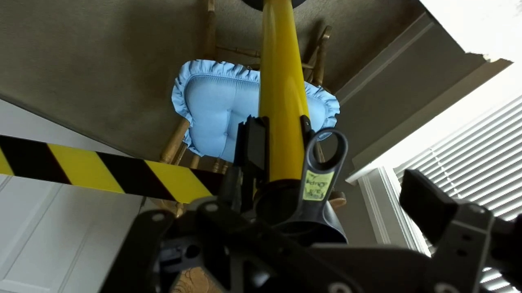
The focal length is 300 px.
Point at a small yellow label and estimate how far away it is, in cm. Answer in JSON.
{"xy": [318, 182], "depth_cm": 19.2}
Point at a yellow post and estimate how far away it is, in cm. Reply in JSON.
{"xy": [283, 107], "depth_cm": 33.2}
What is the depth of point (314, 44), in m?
1.233
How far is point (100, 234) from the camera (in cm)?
133.4
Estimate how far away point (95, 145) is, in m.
1.565
